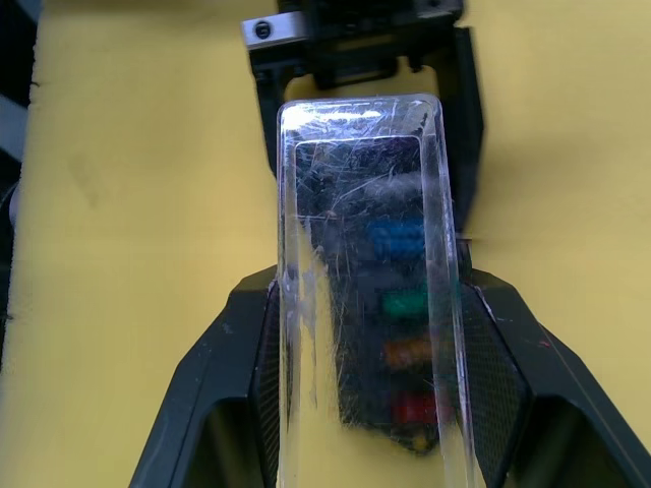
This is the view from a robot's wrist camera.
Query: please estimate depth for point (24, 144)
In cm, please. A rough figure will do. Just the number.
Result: 20
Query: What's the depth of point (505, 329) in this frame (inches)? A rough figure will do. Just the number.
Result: 3
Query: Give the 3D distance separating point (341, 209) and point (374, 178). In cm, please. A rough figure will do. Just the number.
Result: 1
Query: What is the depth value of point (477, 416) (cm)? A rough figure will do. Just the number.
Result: 7
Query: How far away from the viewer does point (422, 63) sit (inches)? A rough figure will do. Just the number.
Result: 6
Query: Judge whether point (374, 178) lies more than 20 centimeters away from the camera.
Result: No
